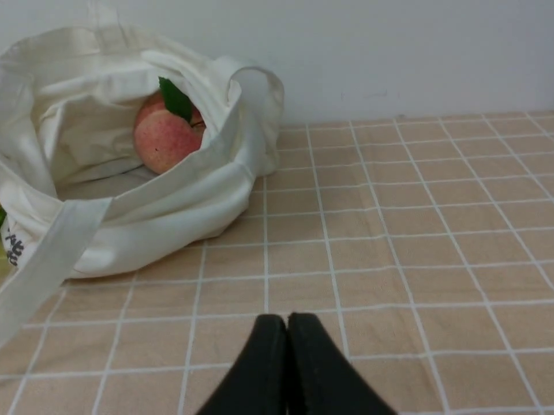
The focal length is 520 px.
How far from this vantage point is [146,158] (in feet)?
1.531

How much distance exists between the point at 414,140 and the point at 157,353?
354 millimetres

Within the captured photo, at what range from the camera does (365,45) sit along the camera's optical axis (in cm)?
54.8

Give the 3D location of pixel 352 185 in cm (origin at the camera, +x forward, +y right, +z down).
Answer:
(46.5, 6.6, -2.0)

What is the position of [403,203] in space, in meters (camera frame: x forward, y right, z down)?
(0.439, 0.104, -0.004)

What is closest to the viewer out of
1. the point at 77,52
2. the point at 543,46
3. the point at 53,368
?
the point at 53,368

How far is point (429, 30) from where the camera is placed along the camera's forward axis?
0.544 meters

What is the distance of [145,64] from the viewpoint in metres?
0.468

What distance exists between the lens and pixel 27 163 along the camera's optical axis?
0.381 meters

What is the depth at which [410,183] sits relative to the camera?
467 mm

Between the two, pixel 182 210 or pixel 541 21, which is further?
pixel 541 21

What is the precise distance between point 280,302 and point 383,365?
7.6 cm

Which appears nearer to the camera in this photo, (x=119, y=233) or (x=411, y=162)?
(x=119, y=233)

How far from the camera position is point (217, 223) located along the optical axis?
371mm

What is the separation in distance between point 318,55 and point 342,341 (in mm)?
338

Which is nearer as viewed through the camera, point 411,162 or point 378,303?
point 378,303

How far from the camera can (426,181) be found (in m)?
0.471

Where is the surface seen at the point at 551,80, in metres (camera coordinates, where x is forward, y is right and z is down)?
(0.589, 0.301, -0.139)

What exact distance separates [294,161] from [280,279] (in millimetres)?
179

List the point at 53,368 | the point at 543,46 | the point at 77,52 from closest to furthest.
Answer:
the point at 53,368, the point at 77,52, the point at 543,46

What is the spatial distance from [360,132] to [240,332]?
0.308 meters

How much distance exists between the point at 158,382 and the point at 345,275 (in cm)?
14.4

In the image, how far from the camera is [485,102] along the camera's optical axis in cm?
59.9
